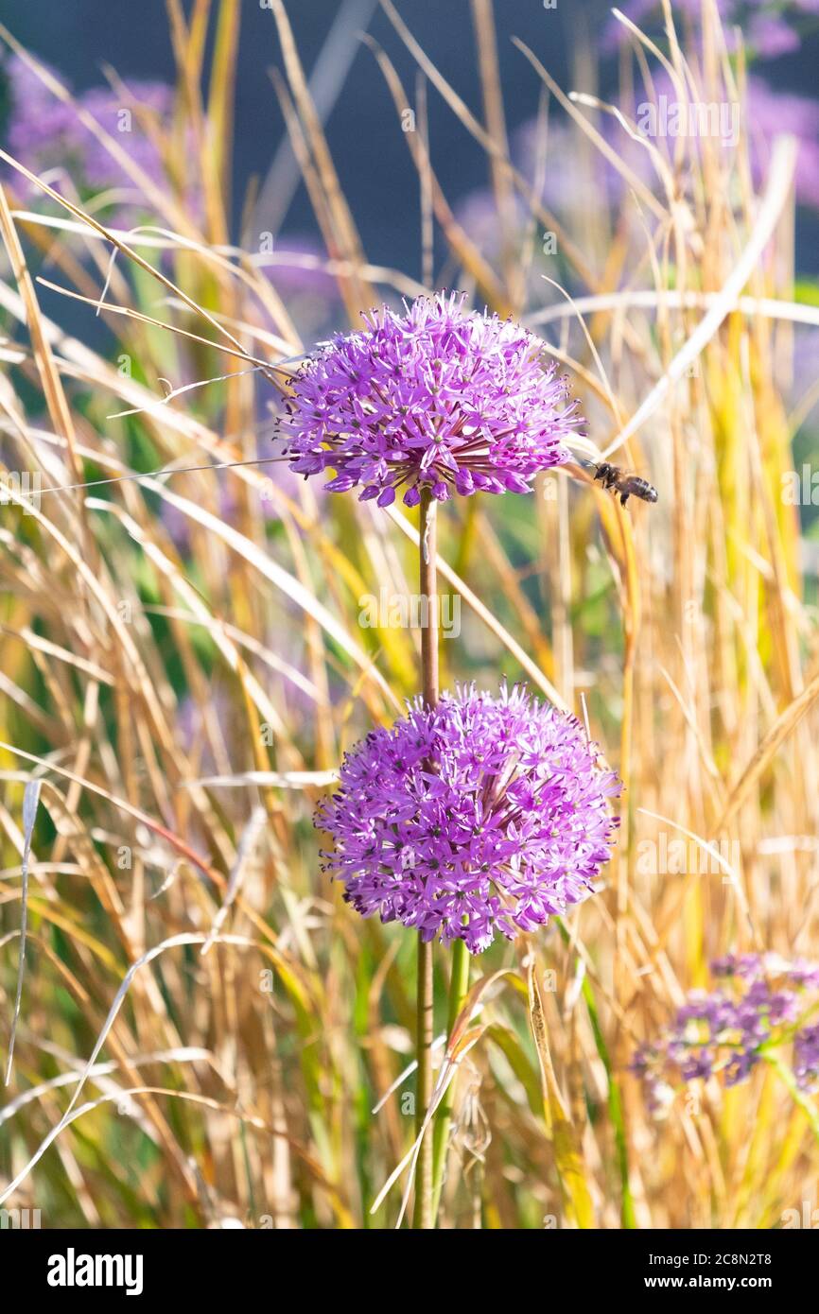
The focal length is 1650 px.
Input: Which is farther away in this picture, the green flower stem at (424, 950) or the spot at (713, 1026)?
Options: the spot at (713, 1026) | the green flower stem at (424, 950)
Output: the spot at (713, 1026)
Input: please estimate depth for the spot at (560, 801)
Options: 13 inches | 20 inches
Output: 13 inches
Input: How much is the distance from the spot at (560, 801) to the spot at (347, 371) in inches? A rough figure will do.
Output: 4 inches
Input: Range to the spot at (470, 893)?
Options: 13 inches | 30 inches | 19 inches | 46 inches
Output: 13 inches
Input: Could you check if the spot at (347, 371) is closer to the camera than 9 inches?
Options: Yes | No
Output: No
